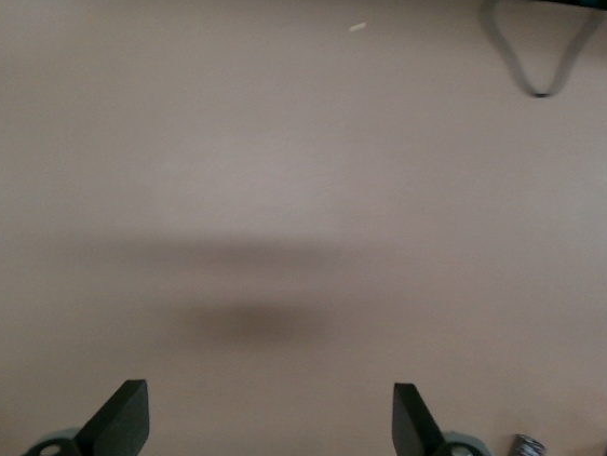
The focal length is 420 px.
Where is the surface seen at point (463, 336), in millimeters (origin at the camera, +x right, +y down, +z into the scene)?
(196, 132, 504)

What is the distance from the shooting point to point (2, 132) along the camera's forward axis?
43.3cm

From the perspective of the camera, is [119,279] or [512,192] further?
[512,192]

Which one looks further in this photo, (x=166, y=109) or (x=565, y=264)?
(x=565, y=264)

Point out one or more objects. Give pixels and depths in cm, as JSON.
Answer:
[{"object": "small black component", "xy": [523, 453], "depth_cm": 50.7}]

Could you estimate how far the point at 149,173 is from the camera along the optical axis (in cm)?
45.2

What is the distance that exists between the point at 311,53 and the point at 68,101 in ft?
0.86

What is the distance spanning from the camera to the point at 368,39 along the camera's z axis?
472 mm

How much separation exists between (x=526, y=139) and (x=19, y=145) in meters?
0.57

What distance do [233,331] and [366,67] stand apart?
33.3cm

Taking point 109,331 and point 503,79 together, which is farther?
point 503,79

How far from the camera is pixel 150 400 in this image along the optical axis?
0.46 meters

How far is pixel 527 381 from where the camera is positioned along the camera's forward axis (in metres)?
0.52

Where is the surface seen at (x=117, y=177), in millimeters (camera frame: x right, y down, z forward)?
(-200, -54, 448)

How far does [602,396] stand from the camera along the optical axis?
0.53m

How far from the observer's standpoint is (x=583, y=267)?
51.8 centimetres

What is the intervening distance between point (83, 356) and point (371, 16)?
493 millimetres

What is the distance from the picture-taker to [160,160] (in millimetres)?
453
